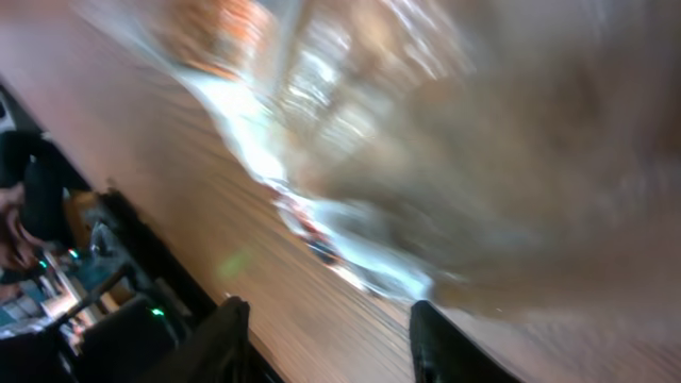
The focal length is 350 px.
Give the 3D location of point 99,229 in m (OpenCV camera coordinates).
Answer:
(-0.226, 0.037, 0.325)

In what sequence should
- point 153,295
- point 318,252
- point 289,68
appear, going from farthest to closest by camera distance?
point 153,295 > point 318,252 > point 289,68

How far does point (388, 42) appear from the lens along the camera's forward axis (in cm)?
10.1

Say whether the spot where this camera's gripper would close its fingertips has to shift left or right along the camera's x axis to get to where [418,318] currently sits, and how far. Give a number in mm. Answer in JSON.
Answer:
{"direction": "right", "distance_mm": 20}

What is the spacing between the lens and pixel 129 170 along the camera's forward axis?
292 mm

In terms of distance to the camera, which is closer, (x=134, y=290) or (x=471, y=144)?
(x=471, y=144)

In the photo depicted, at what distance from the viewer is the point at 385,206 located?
12.5 cm

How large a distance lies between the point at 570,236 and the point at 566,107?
0.03m

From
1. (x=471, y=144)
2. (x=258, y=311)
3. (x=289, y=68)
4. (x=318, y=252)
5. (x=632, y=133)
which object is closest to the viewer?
(x=632, y=133)

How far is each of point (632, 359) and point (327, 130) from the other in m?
0.11

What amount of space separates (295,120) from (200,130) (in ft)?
0.26

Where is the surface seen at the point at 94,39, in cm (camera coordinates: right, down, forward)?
(-16.7, -10.3, 23.5)

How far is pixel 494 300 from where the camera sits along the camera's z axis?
0.366 ft

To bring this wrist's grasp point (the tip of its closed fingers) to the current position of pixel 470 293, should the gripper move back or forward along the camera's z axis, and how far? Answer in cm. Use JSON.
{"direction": "forward", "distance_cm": 2.2}

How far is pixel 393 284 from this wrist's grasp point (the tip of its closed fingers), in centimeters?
4.9

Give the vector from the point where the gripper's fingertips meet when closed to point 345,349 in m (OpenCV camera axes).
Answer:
(0.005, 0.050, 0.087)

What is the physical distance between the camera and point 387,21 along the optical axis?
3.91 inches

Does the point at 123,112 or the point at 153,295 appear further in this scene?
the point at 153,295

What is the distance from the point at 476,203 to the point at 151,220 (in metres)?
0.29

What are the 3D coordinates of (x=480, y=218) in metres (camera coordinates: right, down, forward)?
(0.043, 0.009, 0.103)

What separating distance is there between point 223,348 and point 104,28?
0.24 metres

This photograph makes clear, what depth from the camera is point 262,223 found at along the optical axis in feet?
0.61

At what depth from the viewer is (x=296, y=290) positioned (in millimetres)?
191

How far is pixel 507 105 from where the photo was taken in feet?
0.28

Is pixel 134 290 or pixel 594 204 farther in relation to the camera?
pixel 134 290

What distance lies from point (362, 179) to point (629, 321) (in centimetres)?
8.6

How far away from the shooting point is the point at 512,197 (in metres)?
0.10
